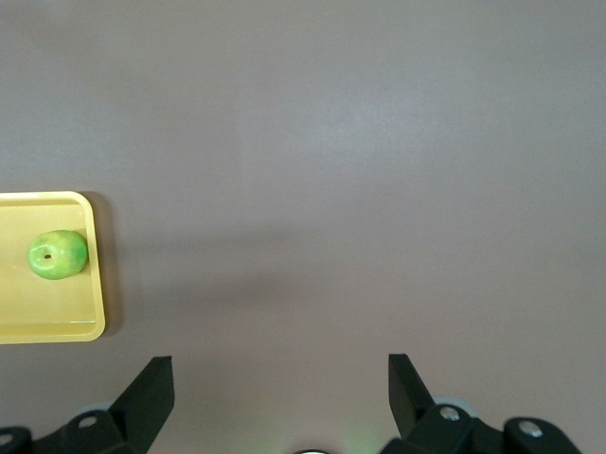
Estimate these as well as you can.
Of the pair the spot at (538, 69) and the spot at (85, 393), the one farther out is the spot at (85, 393).
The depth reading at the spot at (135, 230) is 0.64 m.
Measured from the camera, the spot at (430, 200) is 0.63 m away.
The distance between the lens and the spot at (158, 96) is 0.61 m.
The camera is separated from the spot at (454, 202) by 0.63 m.
